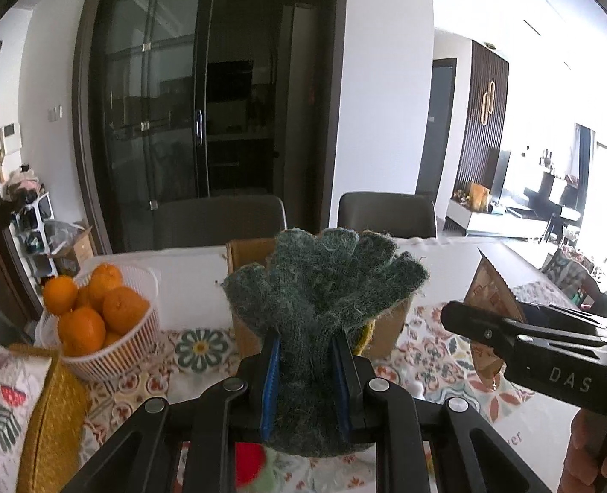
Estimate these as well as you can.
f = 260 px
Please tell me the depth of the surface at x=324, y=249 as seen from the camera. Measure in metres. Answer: 0.143 m
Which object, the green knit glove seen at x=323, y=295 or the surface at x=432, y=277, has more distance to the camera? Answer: the surface at x=432, y=277
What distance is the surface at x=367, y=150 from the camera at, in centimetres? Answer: 147.6 cm
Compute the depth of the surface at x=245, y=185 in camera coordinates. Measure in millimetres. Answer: 3207 mm
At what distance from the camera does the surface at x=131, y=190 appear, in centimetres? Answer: 139.5 cm
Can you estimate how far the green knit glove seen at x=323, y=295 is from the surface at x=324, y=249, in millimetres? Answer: 28 mm
